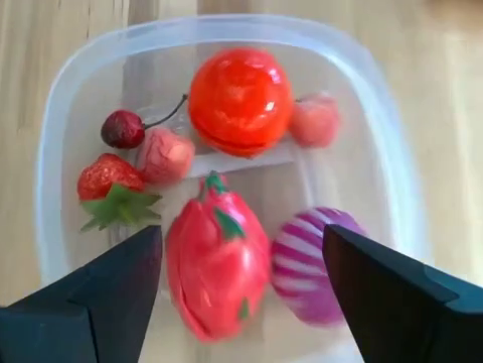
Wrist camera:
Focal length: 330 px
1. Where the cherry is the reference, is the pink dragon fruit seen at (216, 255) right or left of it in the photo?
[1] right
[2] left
[1] right
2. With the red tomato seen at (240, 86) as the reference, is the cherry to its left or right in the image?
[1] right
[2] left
[2] left
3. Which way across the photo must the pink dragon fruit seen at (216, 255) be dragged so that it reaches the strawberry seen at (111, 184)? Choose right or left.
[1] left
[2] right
[1] left
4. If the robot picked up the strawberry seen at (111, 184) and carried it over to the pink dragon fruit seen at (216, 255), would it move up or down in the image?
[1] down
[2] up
[1] down
